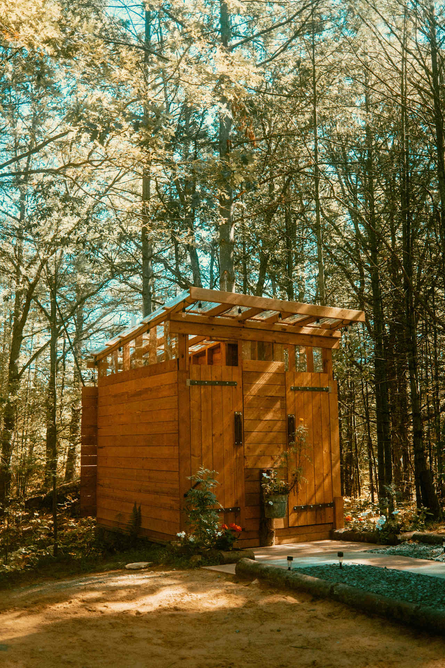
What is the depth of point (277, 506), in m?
6.383
